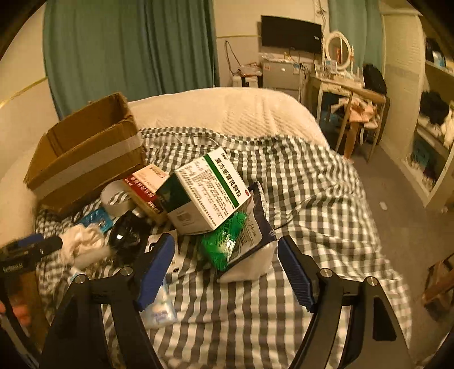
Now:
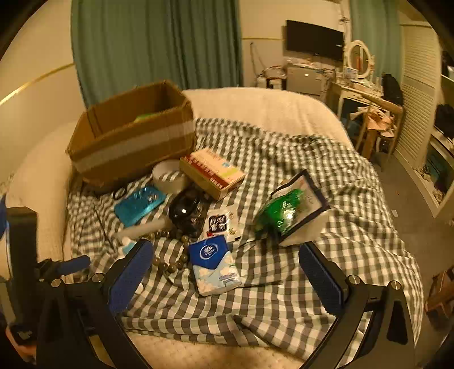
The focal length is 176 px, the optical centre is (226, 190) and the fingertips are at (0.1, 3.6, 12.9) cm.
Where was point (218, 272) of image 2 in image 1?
[150, 309]
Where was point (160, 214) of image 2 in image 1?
[107, 240]
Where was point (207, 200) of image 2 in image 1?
[149, 225]
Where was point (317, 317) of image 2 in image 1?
[265, 362]
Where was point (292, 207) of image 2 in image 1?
[230, 238]
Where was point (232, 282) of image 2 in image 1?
[165, 320]
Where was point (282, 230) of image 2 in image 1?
[218, 266]
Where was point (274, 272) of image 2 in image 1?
[212, 311]
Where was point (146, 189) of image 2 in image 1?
[97, 213]
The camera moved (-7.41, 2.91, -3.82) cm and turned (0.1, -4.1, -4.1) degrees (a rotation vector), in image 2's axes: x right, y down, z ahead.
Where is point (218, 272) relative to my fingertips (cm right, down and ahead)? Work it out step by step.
In image 1: (150, 309)
Lens distortion: too large to triangulate
Estimated depth ~ 19.7 cm
Right of the camera ~ -1.0 cm
Down from the camera ~ 10.0 cm
Offset = (right, down, depth) - fingertips = (-1.0, 10.0, 19.7) - (0.1, 3.6, 12.9) = (-1.1, 6.4, 6.8) cm
Would closing now pinch that exact spot? no
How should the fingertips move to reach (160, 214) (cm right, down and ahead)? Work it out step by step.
In image 1: (107, 240)
Lens distortion: too large to triangulate
Estimated depth ~ 29.8 cm
Right of the camera ~ -12.0 cm
Down from the camera ~ 4.3 cm
Offset = (right, down, depth) - fingertips = (-12.0, 4.3, 29.8) - (0.1, 3.6, 12.9) = (-12.1, 0.7, 16.9) cm
Would closing now pinch that exact spot? no
